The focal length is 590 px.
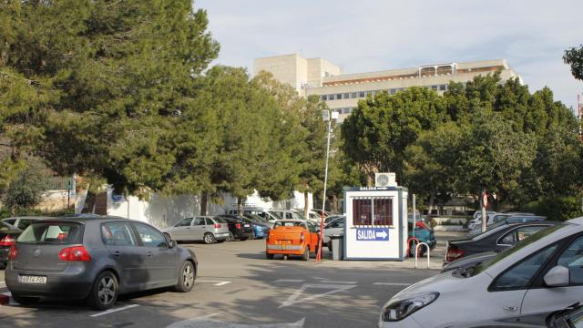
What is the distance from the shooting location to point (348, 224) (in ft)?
67.2

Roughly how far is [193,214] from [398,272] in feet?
93.2

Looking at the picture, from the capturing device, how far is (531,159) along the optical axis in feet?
98.7

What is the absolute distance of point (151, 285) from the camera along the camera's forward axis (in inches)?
429

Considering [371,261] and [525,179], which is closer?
[371,261]

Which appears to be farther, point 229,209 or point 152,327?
point 229,209

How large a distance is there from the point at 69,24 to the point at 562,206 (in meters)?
23.3

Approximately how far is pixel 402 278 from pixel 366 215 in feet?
19.0

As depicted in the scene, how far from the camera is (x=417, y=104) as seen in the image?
49906 mm

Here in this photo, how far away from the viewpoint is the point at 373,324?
8836 mm

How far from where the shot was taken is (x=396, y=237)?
20.1 meters

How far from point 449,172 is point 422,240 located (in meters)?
11.1

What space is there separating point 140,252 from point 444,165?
26688 mm

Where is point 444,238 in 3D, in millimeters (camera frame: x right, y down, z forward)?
(9192, 4473, 35719)

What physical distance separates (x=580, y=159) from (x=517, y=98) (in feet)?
91.7

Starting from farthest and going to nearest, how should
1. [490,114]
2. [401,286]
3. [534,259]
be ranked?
[490,114]
[401,286]
[534,259]

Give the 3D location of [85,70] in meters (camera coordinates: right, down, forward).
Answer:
(-6.63, -3.00, 19.06)

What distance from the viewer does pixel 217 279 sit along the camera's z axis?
14.6 m

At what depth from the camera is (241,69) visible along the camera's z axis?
136 ft

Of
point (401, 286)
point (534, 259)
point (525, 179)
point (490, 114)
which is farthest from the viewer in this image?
point (490, 114)

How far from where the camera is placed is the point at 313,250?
72.3 feet

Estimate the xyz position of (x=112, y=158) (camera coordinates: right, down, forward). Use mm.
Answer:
(-7354, -243, 24359)
